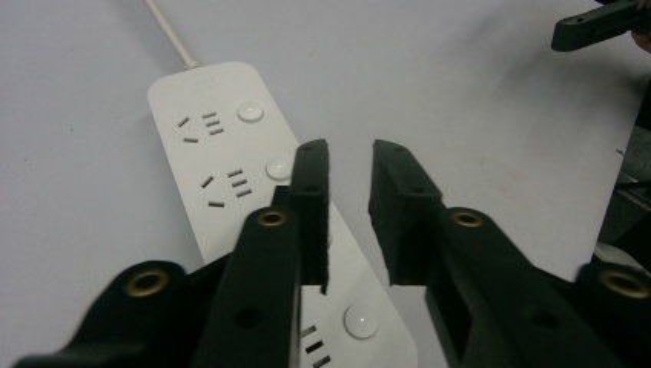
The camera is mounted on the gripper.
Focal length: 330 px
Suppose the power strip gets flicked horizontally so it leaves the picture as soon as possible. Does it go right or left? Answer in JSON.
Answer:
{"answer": "left"}
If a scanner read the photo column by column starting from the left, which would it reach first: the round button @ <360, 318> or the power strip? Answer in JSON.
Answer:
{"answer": "the power strip"}
